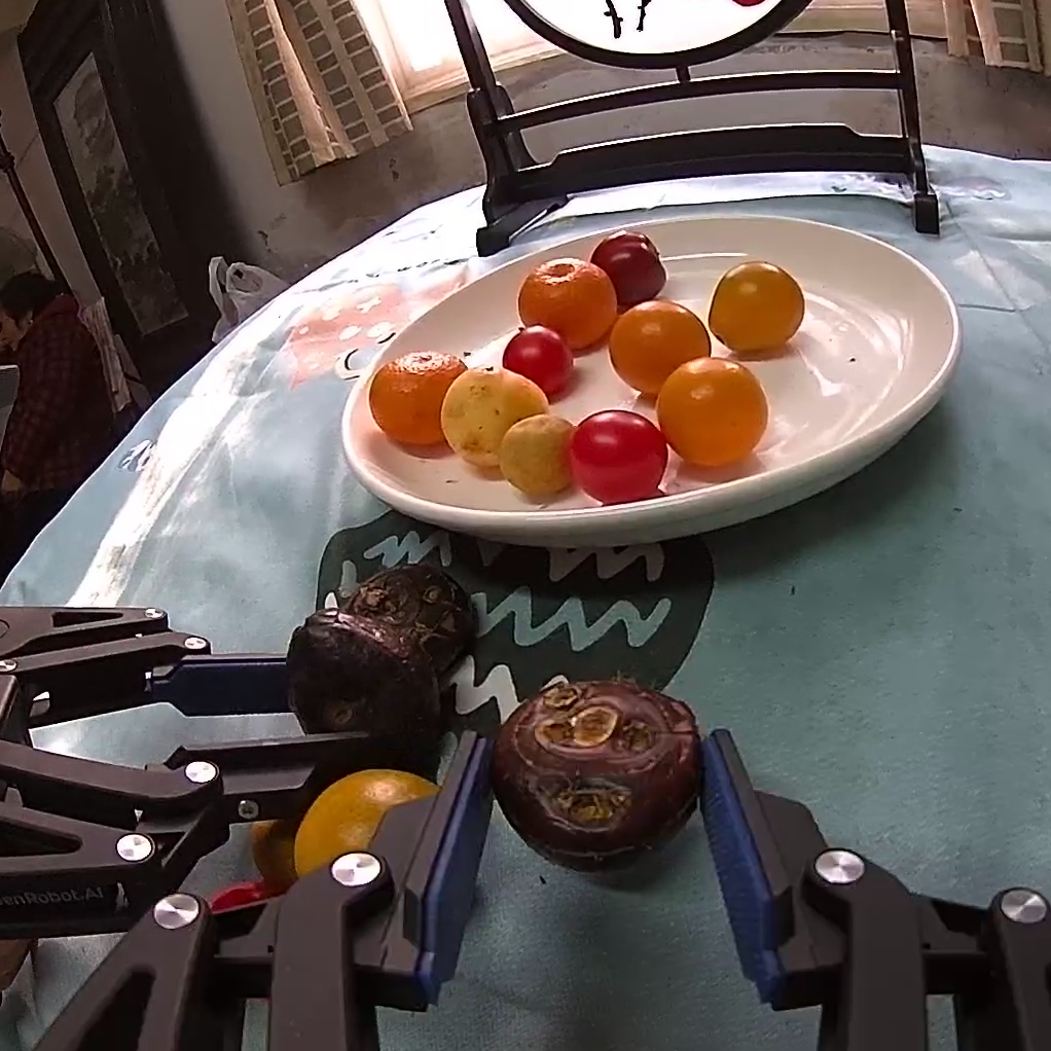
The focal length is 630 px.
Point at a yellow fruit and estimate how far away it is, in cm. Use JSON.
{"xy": [342, 820], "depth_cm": 11.9}
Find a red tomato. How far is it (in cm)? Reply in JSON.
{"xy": [617, 454], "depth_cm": 18.6}
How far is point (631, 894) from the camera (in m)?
0.129
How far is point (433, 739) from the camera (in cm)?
15.7
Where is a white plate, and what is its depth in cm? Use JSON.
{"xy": [868, 365], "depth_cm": 22.6}
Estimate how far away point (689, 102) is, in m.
0.843
